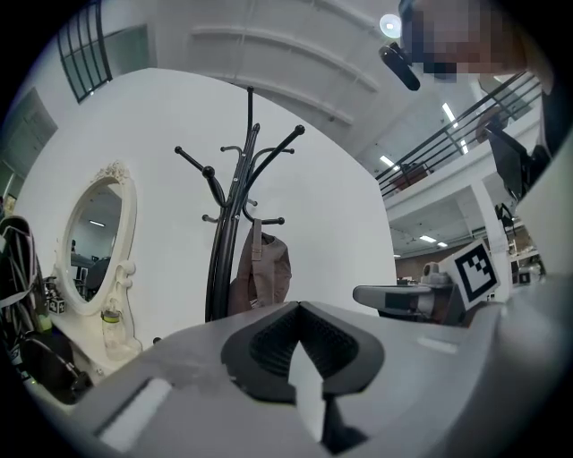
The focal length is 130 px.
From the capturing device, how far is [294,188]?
676 millimetres

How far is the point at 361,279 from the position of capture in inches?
26.25

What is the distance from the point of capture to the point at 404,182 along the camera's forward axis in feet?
8.171

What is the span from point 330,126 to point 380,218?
464.8cm

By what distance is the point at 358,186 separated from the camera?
91.8 cm

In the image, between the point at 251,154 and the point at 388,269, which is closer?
the point at 251,154

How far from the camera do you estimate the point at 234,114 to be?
70.3cm

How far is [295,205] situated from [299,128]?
0.415 m

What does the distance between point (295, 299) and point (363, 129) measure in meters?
5.144

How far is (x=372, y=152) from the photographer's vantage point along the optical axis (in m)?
3.994

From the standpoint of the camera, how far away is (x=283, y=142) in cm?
26.0

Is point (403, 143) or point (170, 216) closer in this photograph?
point (170, 216)

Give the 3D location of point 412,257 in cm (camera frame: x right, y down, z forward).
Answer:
(572.9, 121.7, 492.3)

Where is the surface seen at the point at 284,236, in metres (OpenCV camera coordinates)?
(-0.019, 0.024, 0.578)

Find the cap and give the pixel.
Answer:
(260,272)

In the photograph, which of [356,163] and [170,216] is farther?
[356,163]

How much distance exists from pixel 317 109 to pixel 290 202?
4.726 metres

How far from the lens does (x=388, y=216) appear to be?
2749 mm
